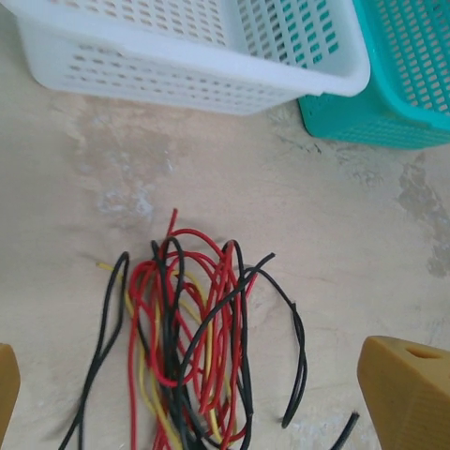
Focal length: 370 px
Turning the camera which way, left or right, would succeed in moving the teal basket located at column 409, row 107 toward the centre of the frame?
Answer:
right
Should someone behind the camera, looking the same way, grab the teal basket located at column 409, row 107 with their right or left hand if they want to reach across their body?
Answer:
left
